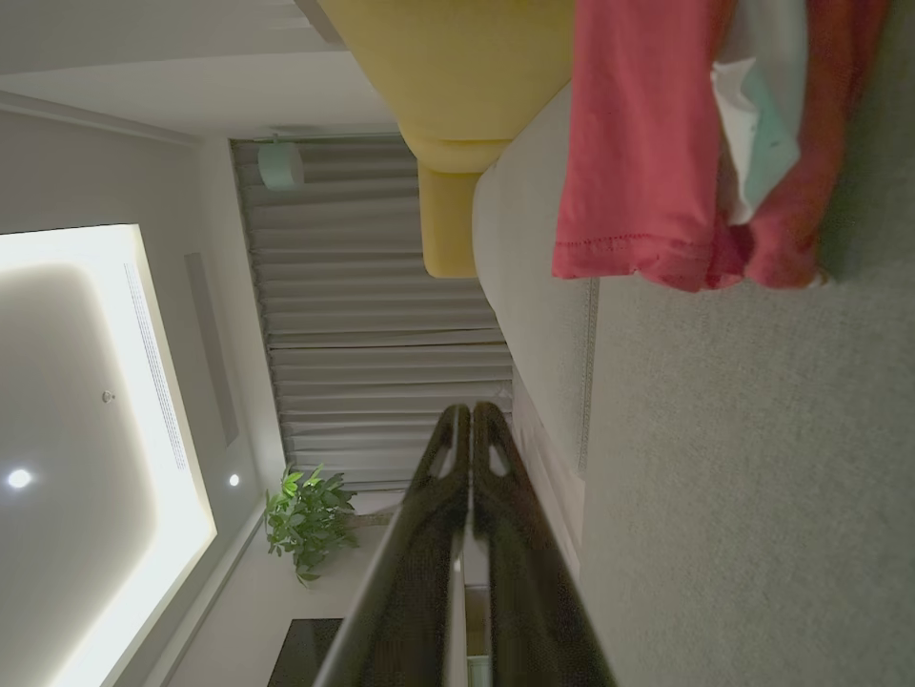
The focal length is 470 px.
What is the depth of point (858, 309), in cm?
13.1
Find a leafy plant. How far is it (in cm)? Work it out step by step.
Pixel: (307, 513)
Edge pixels: (270, 552), (345, 490)
Apparent size = √((345 - 270)² + (552 - 490)²) = 97 px
Physical size ≈ 73.1 cm
Distance = focal length × physical size / apparent size = 470 × 73.1 / 97 = 354.2 cm
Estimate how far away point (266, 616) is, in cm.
301.5
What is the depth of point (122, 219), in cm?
262.5
